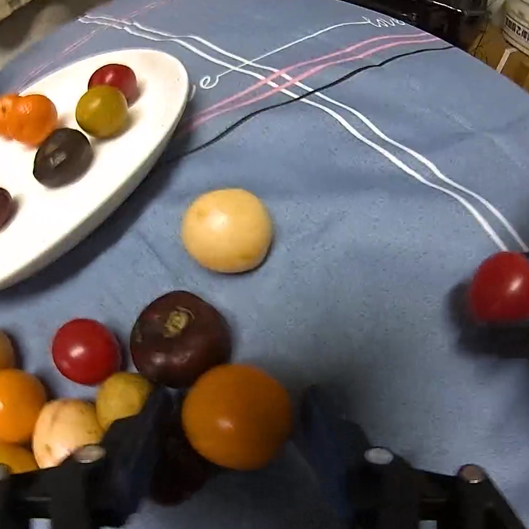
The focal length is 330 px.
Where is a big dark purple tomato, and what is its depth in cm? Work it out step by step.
Location: (179, 337)
Edge pixels: (135, 366), (220, 312)
Size in pixels = sqrt((220 - 135)**2 + (366 - 312)**2) = 101 px
Real size ~ 4.0 cm
Distance = focal length * real size / size in pixels = 330 * 4.0 / 101 = 13.1 cm
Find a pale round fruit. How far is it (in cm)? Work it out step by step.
Location: (226, 230)
Edge pixels: (180, 231), (273, 231)
Size in pixels = 273 - 180 = 93 px
Real size ~ 4.0 cm
Distance = focal length * real size / size in pixels = 330 * 4.0 / 93 = 14.2 cm
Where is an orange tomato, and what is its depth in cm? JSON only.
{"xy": [236, 415], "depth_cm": 9.9}
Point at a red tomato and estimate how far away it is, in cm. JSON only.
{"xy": [502, 286], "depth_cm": 8.8}
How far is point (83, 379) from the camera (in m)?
0.128
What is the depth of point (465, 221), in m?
0.139
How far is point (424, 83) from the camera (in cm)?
18.1
